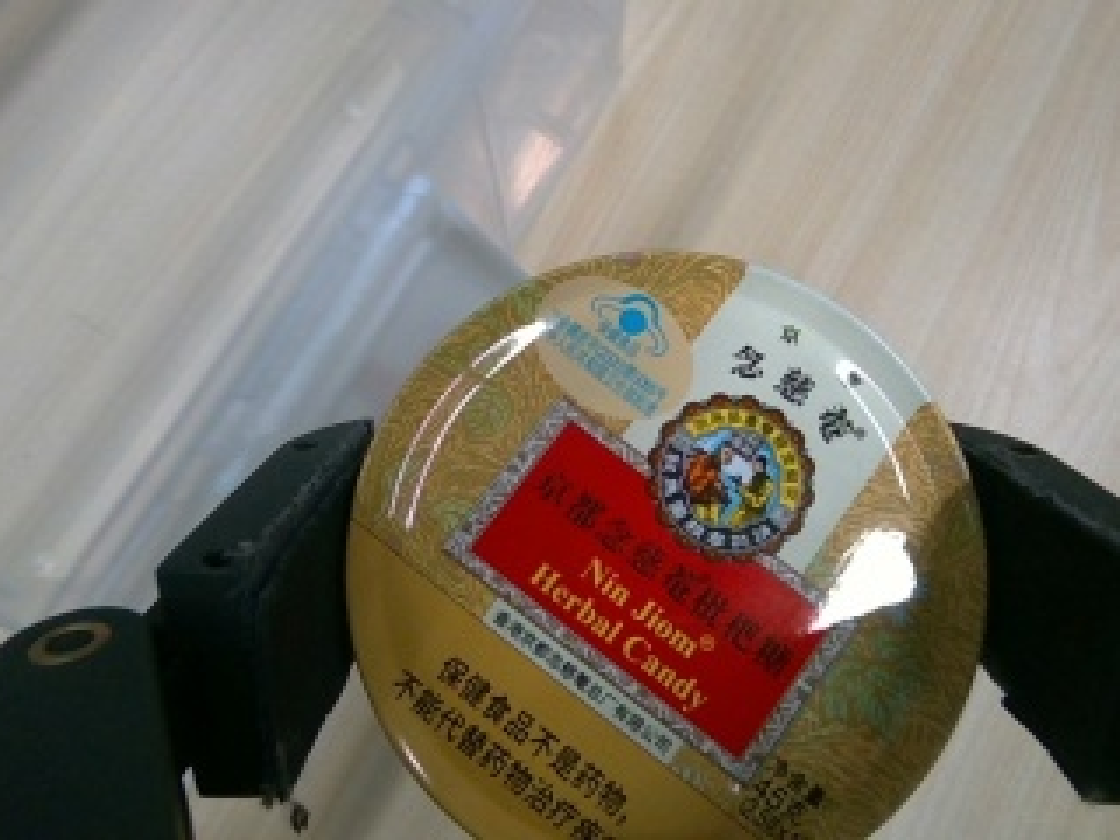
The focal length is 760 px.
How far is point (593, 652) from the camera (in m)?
0.079
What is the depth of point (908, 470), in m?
0.081
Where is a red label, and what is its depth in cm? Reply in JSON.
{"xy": [701, 621], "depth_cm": 7.9}
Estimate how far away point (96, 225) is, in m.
0.234
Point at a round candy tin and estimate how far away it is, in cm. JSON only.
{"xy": [670, 561], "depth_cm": 7.9}
